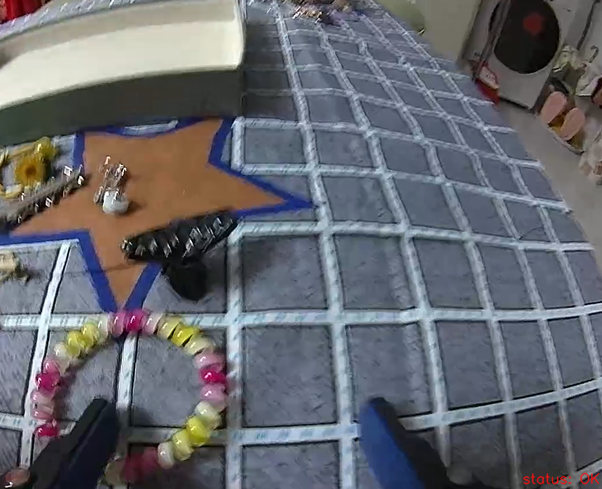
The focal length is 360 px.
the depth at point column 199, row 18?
31.6 cm

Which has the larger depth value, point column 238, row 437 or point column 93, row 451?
point column 238, row 437

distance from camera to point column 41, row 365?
10.5 cm

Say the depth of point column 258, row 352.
12.4 cm

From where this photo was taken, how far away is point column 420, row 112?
25.1 cm

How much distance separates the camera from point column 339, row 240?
15.9 cm

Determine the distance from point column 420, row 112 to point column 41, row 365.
28.0 cm

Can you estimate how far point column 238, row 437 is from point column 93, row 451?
4.9 cm

